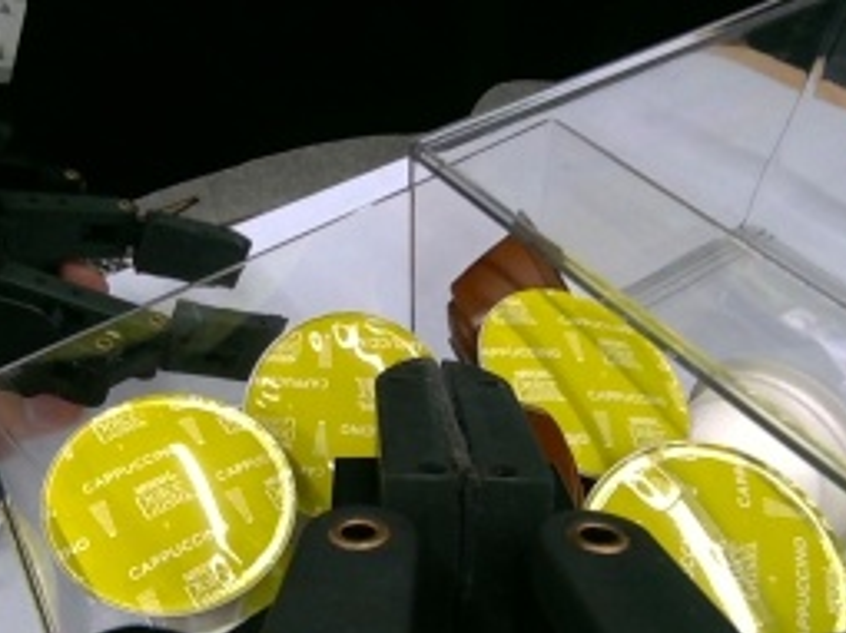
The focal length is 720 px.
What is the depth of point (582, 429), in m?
0.156
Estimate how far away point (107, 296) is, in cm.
18.9
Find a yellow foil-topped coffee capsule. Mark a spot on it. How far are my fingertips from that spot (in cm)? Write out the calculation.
Where the fingertips would meet: at (434, 439), depth ~ 11.2 cm
Yellow foil-topped coffee capsule: at (170, 482), depth ~ 15.4 cm
Forward = object depth - fingertip depth = 15.4 - 11.2 = 4.2 cm
Right of the fingertips ~ -5.3 cm
Down from the fingertips ~ 1.2 cm
Total distance = sqrt(forward**2 + right**2 + down**2) = sqrt(4.2**2 + (-5.3)**2 + 1.2**2) = 6.9 cm
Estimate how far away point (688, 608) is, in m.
0.063
